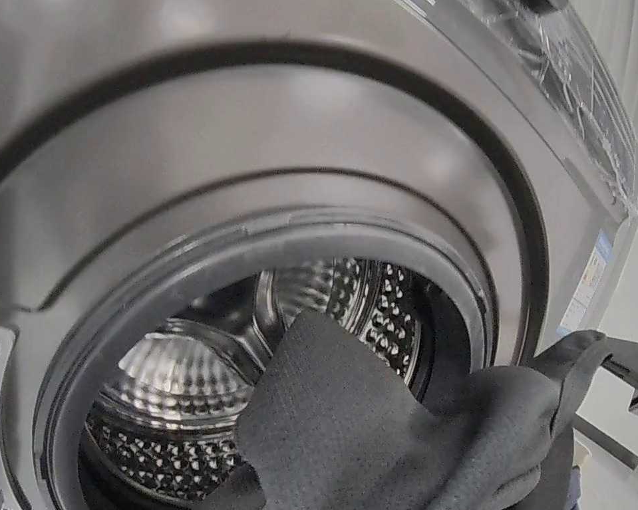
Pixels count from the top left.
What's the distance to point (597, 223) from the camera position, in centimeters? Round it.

27 cm

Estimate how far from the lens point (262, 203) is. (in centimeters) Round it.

14 cm

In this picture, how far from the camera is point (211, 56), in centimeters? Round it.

11 cm

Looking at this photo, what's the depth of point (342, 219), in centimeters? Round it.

16 cm

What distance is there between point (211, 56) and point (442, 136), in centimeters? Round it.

12 cm

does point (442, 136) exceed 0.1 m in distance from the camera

Yes

